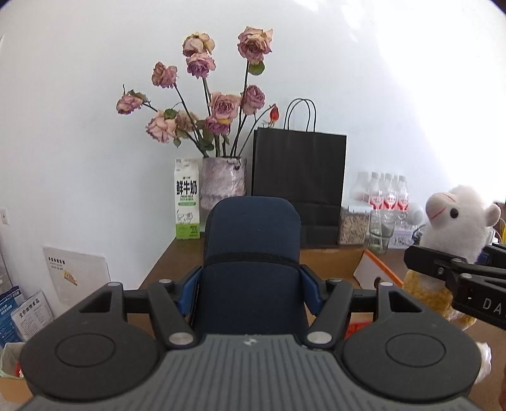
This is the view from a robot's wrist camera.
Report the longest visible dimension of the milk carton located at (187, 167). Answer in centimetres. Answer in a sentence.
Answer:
The longest side of the milk carton located at (187, 167) is approximately 23.7 cm.
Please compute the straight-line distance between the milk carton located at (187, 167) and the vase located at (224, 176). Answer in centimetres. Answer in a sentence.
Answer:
The direct distance between the milk carton located at (187, 167) and the vase located at (224, 176) works out to 11.8 cm.
